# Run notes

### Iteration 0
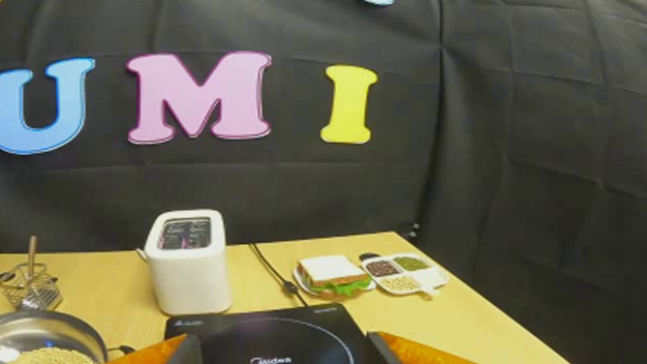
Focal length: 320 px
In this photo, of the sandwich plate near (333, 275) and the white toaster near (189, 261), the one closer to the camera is the white toaster.

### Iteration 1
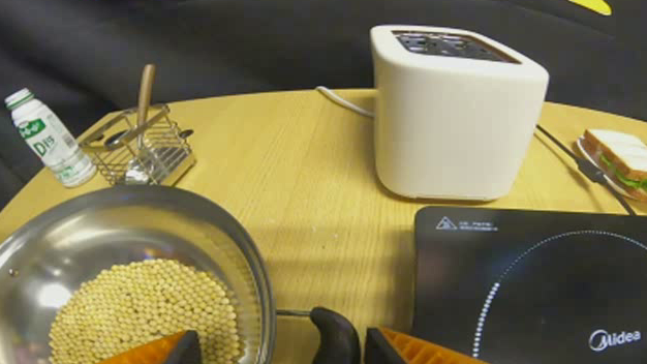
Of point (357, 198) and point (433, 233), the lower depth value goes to point (433, 233).
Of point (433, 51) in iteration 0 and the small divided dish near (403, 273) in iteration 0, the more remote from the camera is point (433, 51) in iteration 0.
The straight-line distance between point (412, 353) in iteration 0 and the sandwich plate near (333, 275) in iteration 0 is 462 millimetres.
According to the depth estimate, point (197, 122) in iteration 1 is 532 millimetres from the camera.
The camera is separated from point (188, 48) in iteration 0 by 717 millimetres.
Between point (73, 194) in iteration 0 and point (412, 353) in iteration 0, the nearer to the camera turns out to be point (412, 353) in iteration 0.
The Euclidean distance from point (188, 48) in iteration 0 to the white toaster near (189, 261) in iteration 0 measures 661 millimetres.
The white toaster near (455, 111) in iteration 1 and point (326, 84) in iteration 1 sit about 522 millimetres from each other.
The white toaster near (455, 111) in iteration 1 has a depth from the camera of 212 millimetres.
